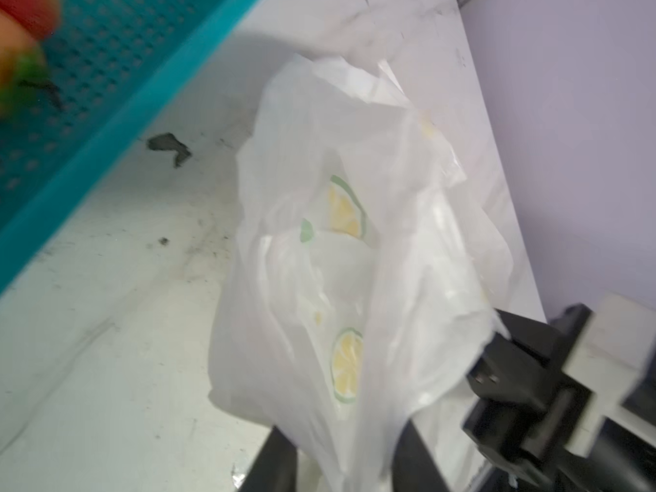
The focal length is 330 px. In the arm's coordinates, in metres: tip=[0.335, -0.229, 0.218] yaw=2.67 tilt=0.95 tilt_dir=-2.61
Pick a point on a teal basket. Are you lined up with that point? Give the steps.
Teal basket: at (149, 14)
Going straight down, the gripper lands at: (184, 380)
Offset right in the picture ≈ -0.066 m
Offset up in the picture ≈ 0.267 m
Picture right, in the arm's axes = (cos(yaw), sin(yaw)) = (cos(2.67), sin(2.67)) = (-0.891, 0.454)
Picture up, in the arm's axes = (-sin(yaw), cos(yaw)) = (-0.454, -0.891)
Move = offset right · picture right + offset up · picture up = -0.066 · (-0.891, 0.454) + 0.267 · (-0.454, -0.891) = (-0.062, -0.268) m
New position = tip + move = (0.335, -0.229) + (-0.062, -0.268) = (0.273, -0.497) m
Distance to move = √((-0.062)² + (-0.268)²) = 0.275 m
Lined up (within 0.02 m)? 0.275 ≥ 0.02, so no
